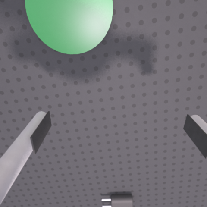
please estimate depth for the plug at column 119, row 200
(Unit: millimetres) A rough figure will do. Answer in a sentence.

It's about 280 mm away.

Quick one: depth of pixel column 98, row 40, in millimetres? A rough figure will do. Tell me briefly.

Estimated at 180 mm.

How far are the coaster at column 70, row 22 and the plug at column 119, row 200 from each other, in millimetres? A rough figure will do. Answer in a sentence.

It's about 283 mm.

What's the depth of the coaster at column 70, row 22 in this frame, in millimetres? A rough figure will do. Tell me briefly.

Approximately 173 mm.

